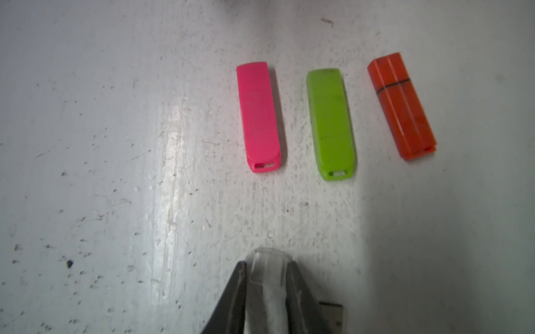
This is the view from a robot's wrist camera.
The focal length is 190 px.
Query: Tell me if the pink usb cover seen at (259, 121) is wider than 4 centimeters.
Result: Nope
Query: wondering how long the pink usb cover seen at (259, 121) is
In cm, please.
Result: The longest measurement of the pink usb cover seen at (259, 121) is around 5.6 centimeters.
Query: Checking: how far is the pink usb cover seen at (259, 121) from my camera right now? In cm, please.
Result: The pink usb cover seen at (259, 121) appears at a camera distance of 9.9 centimeters.
